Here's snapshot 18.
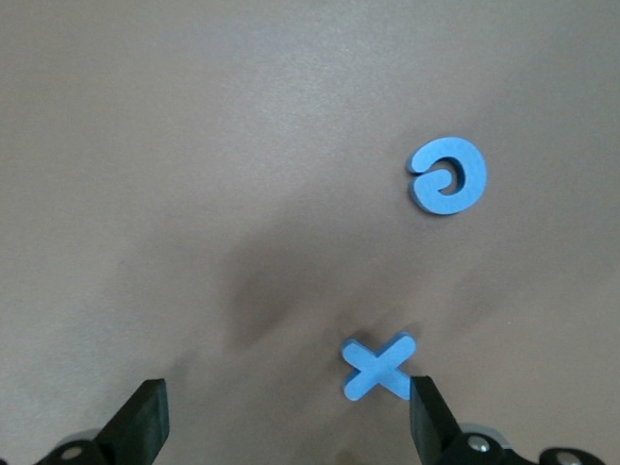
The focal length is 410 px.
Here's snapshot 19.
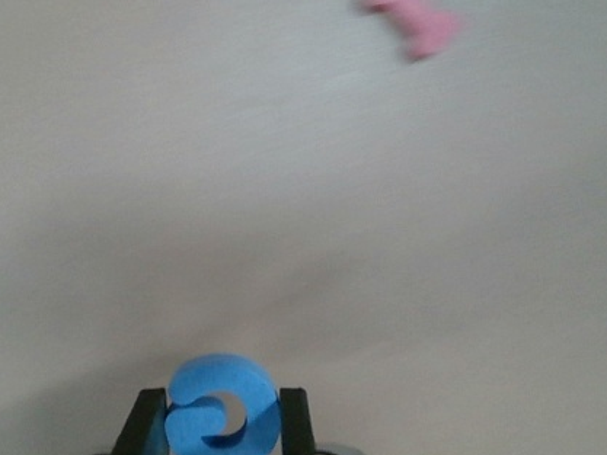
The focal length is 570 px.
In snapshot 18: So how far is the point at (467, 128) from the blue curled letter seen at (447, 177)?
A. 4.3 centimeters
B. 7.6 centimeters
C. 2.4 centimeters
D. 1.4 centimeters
C
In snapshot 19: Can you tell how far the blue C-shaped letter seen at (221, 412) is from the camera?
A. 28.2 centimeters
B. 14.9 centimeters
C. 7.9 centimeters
B
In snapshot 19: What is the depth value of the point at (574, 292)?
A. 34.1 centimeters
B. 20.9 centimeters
B
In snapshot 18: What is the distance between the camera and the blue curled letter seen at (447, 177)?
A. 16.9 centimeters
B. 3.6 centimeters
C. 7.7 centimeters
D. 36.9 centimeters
A
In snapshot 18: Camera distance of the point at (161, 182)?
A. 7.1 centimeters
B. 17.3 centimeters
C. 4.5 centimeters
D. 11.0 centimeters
B
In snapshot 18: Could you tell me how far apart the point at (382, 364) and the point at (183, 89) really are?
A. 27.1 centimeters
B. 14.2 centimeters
B
